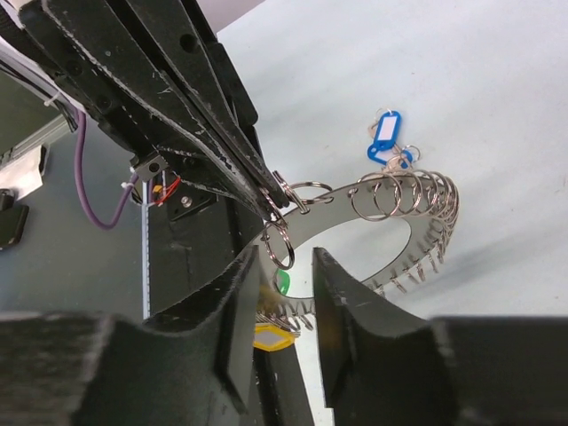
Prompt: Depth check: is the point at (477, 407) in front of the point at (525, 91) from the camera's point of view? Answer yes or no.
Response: Yes.

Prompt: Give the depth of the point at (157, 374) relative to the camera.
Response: 1.7 inches.

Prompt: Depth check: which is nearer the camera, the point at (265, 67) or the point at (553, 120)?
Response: The point at (553, 120).

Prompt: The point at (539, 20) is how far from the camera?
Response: 13.5 inches.

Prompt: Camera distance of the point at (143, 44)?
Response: 5.9 inches.

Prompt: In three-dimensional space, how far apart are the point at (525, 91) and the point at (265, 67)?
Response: 13.0 inches.

